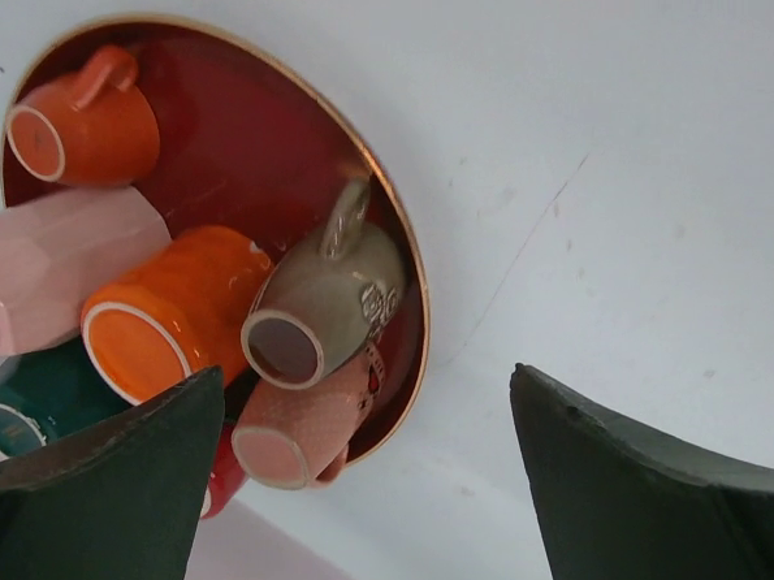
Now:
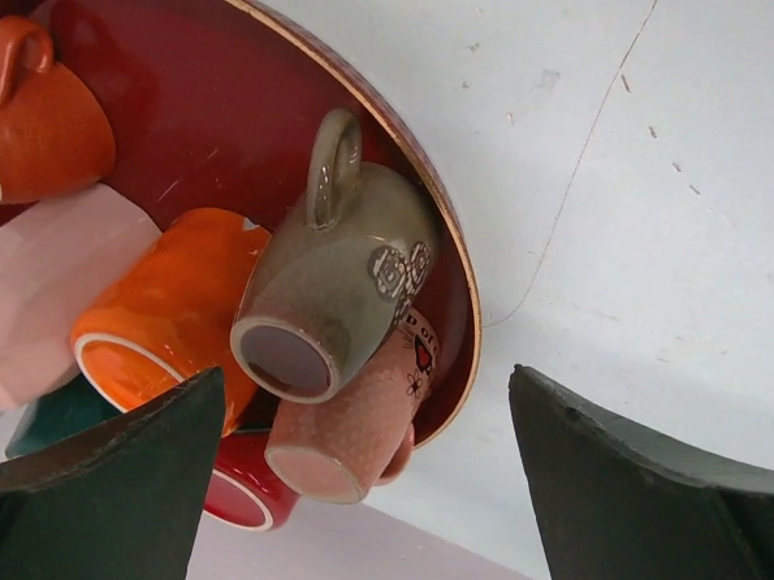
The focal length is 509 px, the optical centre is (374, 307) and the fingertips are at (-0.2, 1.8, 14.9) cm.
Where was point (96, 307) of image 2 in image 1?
[120, 282]
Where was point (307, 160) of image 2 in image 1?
[328, 208]
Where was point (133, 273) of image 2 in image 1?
[156, 262]
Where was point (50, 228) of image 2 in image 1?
[87, 210]
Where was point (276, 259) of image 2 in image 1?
[293, 272]
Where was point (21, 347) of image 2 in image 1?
[39, 302]
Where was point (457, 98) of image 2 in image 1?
[443, 191]
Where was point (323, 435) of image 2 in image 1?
[289, 422]
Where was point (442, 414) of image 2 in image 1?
[374, 439]
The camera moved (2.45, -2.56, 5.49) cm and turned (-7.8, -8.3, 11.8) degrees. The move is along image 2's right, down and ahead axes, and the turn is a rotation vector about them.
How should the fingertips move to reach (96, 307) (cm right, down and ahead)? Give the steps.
In image 1: (120, 282)
Lens distortion: small
Corrected for the turn = (120, 282) rotated by (7.8, 8.3, -11.8) degrees = (198, 259)
Parallax in x = 198 - 96 = 102 px
Pixels from centre = 198 - 374 = -176 px
Depth = (focal length × move right - pixels from centre × move ahead) / parallax = (509 × 2.45 - (-176) × 5.49) / 102 = (1247.05 - (-966.24)) / 102 = 2213.29 / 102 = 21.7 cm
Right of the camera = (x - centre x) × depth / focal length = (96 - 374) × 21.7 / 509 = -11.9 cm
Down from the camera = (y - centre y) × depth / focal length = (307 - 307) × 21.7 / 509 = 0.0 cm
From the fingertips = (right, down, depth) - fingertips = (-11.9, 0.0, 21.7) - (-0.2, 1.8, 14.9) = (-11.7, -1.8, 6.8) cm
Between the fingers? no
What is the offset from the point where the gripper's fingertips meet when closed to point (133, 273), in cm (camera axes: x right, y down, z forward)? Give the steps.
In image 1: (156, 262)
Lens distortion: small
Corrected for the turn = (156, 262) rotated by (7.8, 8.3, -11.8) degrees = (224, 232)
Parallax in x = 224 - 133 = 91 px
Pixels from centre = 224 - 374 = -150 px
Depth = (focal length × move right - pixels from centre × move ahead) / parallax = (509 × 2.45 - (-150) × 5.49) / 91 = (1247.05 - (-823.5)) / 91 = 2070.55 / 91 = 22.8 cm
Right of the camera = (x - centre x) × depth / focal length = (133 - 374) × 22.8 / 509 = -10.8 cm
Down from the camera = (y - centre y) × depth / focal length = (273 - 307) × 22.8 / 509 = -1.5 cm
From the fingertips = (right, down, depth) - fingertips = (-10.8, -1.5, 22.8) - (-0.2, 1.8, 14.9) = (-10.6, -3.3, 7.9) cm
Between the fingers? no
